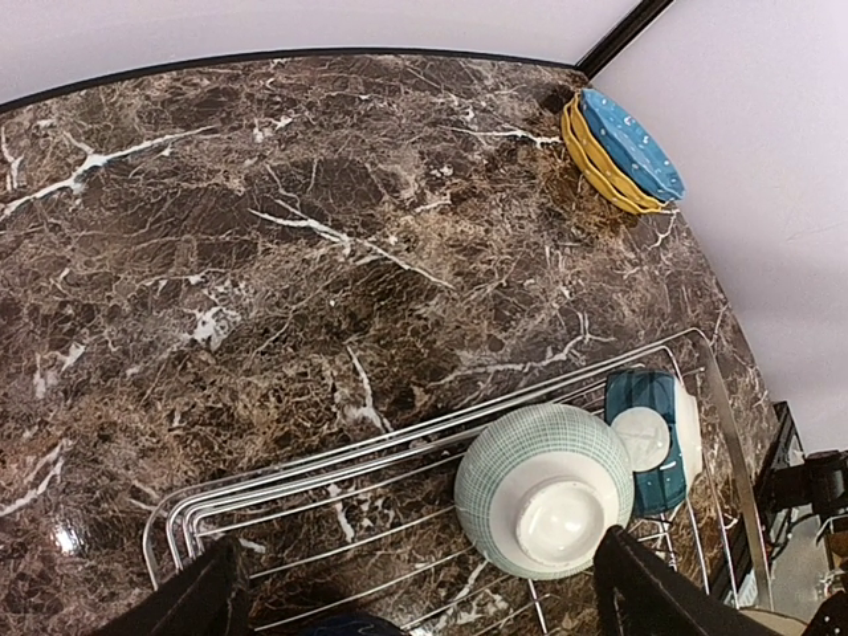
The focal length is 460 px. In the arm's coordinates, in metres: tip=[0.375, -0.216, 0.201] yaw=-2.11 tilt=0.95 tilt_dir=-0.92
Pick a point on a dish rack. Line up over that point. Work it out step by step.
Dish rack: at (346, 529)
Where the gripper would land: (280, 530)
Gap right in the image ≈ 0.042 m
Gap up in the image ≈ 0.003 m
Image right, in the arm's axes = (cos(yaw), sin(yaw)) = (cos(-2.11), sin(-2.11)) = (-0.513, -0.858)
Image up, in the arm's axes = (-sin(yaw), cos(yaw)) = (0.858, -0.513)
Move = gap right × image right + gap up × image up = 0.042 × (-0.513, -0.858) + 0.003 × (0.858, -0.513) = (-0.019, -0.038) m
Target = tip + move = (0.375, -0.216) + (-0.019, -0.038) = (0.356, -0.254) m
Length of the move = √((-0.019)² + (-0.038)²) = 0.042 m
Lined up before moving (within 0.02 m)? 0.042 ≥ 0.02, so no
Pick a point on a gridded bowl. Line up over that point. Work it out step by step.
Gridded bowl: at (543, 486)
Where the gripper would land: (280, 530)
Gap right in the image ≈ 0.107 m
Gap up in the image ≈ 0.023 m
Image right, in the arm's axes = (cos(yaw), sin(yaw)) = (cos(-2.11), sin(-2.11)) = (-0.513, -0.858)
Image up, in the arm's axes = (-sin(yaw), cos(yaw)) = (0.858, -0.513)
Move = gap right × image right + gap up × image up = 0.107 × (-0.513, -0.858) + 0.023 × (0.858, -0.513) = (-0.035, -0.104) m
Target = tip + move = (0.375, -0.216) + (-0.035, -0.104) = (0.340, -0.320) m
Length of the move = √((-0.035)² + (-0.104)²) = 0.110 m
Lined up before moving (within 0.02 m)? 0.110 ≥ 0.02, so no
